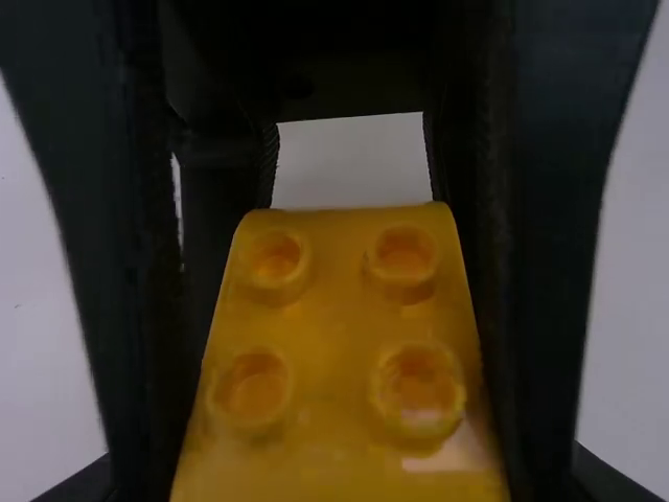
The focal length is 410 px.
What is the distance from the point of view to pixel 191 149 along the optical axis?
0.08 metres

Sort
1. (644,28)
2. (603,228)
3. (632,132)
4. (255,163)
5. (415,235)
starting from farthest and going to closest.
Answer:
(632,132) → (603,228) → (255,163) → (415,235) → (644,28)

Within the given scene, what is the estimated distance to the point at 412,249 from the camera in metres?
0.06

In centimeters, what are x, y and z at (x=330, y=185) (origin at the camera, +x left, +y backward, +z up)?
(0.5, -15.6, 2.7)

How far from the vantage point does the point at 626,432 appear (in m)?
0.10

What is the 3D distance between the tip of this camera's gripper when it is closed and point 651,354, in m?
0.08

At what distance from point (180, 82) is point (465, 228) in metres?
0.05

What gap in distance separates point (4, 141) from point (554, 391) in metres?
0.24

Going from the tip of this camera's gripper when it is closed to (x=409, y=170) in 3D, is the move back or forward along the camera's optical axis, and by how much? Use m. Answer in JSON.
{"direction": "forward", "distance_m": 0.064}

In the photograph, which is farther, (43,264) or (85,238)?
(43,264)

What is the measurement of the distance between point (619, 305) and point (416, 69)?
0.09 m

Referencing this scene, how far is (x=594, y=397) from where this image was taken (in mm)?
103

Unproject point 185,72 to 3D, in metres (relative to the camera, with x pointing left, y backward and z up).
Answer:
(0.026, -0.066, 0.030)

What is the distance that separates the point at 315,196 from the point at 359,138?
3.8 centimetres

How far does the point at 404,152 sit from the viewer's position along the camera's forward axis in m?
0.17

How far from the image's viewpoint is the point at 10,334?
0.12 m

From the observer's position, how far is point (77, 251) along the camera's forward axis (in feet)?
0.13

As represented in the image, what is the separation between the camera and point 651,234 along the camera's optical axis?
0.13m

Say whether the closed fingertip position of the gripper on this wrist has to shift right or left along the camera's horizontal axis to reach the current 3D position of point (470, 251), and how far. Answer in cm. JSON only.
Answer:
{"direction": "right", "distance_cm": 1.9}

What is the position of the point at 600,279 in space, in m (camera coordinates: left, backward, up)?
(-0.079, -0.124, -0.008)

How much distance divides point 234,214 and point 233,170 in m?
0.01

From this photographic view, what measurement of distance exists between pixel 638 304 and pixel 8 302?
19.6cm

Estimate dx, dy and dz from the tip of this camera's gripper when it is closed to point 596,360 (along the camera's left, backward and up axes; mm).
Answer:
(-68, -14, 6)

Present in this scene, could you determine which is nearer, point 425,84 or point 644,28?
point 644,28

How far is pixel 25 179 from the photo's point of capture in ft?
0.56

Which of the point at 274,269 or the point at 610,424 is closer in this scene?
the point at 274,269

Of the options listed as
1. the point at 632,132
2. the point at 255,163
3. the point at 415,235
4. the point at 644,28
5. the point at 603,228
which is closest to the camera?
the point at 644,28
